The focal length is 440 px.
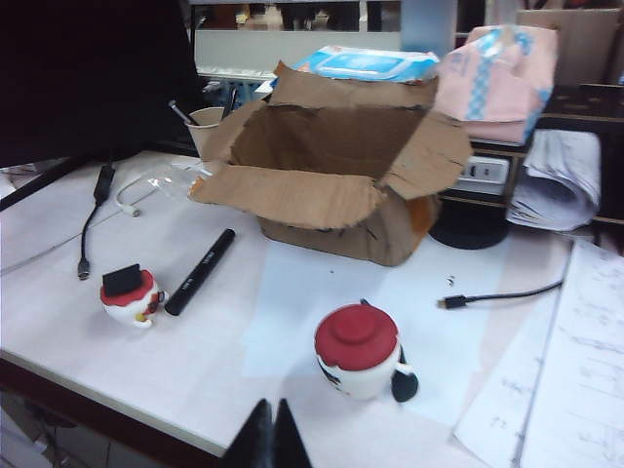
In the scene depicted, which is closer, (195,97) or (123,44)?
(123,44)

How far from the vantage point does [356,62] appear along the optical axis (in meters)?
0.575

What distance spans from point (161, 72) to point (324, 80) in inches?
11.07

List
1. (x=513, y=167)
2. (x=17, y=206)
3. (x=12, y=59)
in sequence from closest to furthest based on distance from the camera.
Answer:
(x=513, y=167), (x=12, y=59), (x=17, y=206)

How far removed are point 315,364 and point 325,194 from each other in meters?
0.156

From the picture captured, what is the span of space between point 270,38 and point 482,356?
25.29 inches

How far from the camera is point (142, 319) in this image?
0.437 m

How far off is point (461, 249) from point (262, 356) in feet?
0.852

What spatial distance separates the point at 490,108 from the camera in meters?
0.453

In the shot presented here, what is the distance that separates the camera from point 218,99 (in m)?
0.817

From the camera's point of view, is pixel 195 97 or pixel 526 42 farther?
pixel 195 97

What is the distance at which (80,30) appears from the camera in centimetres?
60.3

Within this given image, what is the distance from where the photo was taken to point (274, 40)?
0.788 metres

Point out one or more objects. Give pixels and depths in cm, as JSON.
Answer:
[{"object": "torn brown cardboard box", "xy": [335, 200], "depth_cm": 40.3}]

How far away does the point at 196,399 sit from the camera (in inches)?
15.23

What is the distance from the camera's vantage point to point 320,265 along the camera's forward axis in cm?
51.4

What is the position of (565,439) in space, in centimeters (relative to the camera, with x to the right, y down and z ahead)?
(18.3, 15.3, 32.9)

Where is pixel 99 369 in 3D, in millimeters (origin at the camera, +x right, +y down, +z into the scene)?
(-206, 129, 422)
